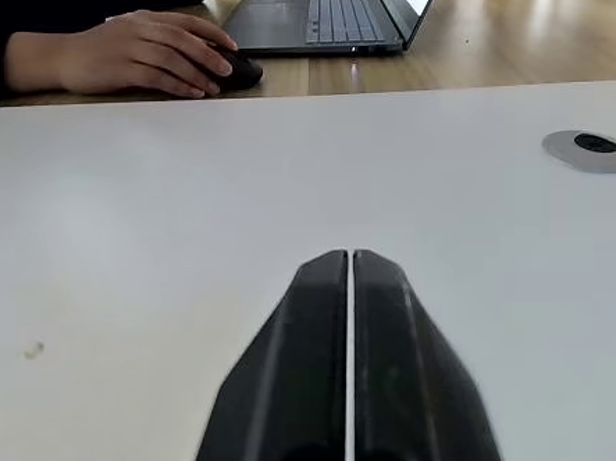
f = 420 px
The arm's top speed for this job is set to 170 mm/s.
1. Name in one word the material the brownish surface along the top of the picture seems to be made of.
Wood
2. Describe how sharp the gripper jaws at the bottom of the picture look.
Somewhat blurry
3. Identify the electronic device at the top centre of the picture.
A laptop
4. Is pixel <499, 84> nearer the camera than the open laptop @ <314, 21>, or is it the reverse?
pixel <499, 84>
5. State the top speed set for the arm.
The arm's top speed is set to 170 mm/s.
